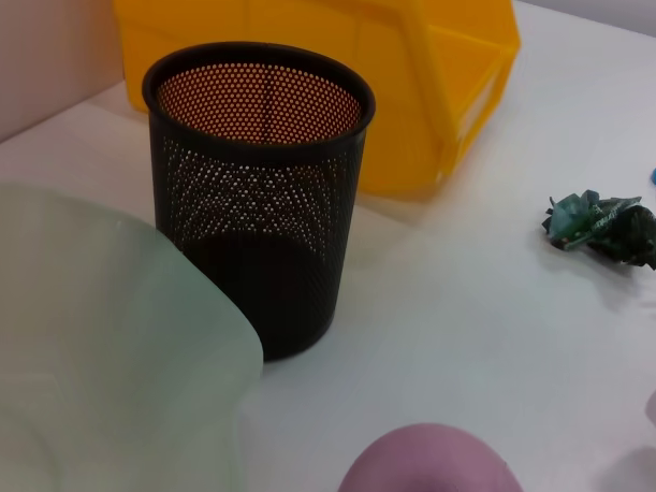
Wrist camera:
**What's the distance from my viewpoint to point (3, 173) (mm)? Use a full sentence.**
Point (3, 173) sits 347 mm from the camera.

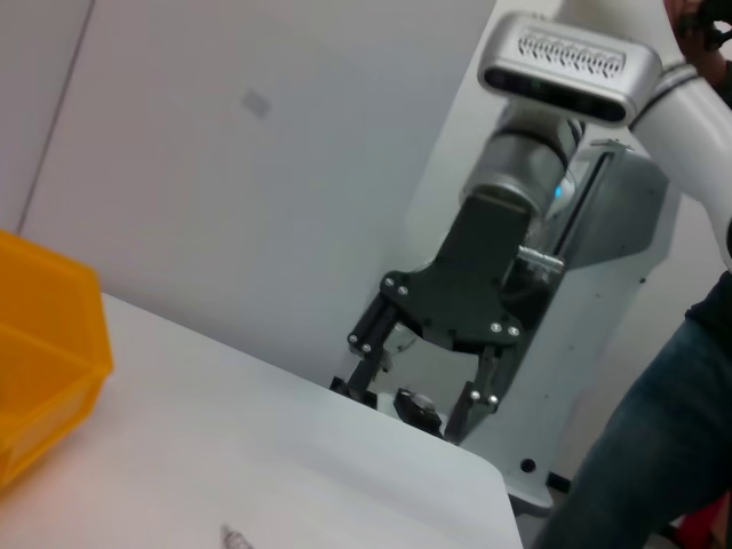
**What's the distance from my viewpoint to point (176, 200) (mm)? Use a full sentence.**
Point (176, 200) sits 795 mm from the camera.

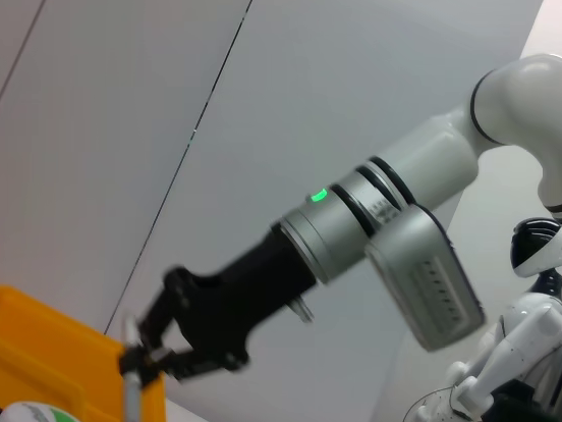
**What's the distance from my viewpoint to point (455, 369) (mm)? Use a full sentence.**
Point (455, 369) sits 2125 mm from the camera.

